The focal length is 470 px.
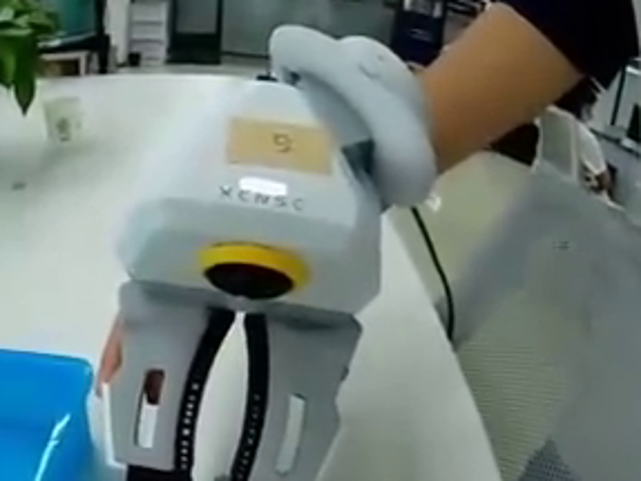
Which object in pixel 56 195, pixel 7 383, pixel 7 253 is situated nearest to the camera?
pixel 7 383

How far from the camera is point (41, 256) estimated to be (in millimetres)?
387

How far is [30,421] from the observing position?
21.4cm

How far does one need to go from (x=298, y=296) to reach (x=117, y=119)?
91.1 centimetres

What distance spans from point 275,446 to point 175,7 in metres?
6.579

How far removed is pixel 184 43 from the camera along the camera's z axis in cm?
582.0

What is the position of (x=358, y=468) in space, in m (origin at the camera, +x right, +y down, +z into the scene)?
(0.027, 0.127, 0.248)

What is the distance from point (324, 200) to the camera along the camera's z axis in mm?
107

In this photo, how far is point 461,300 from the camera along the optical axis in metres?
0.407

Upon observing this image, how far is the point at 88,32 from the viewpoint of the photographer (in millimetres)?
1508

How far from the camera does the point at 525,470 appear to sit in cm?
27.9

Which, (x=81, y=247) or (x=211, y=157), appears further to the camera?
(x=81, y=247)

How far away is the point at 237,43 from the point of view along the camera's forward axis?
5.905 meters

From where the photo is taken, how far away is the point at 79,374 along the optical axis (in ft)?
0.675

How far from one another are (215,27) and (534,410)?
639.9 cm

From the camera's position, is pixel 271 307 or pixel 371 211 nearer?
pixel 371 211

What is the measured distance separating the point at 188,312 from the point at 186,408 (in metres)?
0.033

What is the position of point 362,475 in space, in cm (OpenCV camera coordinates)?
(3.0, 13.0, 24.4)

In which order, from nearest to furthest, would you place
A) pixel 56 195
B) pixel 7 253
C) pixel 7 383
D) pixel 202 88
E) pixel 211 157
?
pixel 211 157, pixel 7 383, pixel 7 253, pixel 56 195, pixel 202 88

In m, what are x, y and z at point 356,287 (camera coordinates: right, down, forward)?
(0.010, 0.012, 0.128)

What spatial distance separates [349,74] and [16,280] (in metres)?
0.357

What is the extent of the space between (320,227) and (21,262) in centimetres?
37.9

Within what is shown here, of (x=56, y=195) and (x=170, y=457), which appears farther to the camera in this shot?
(x=56, y=195)
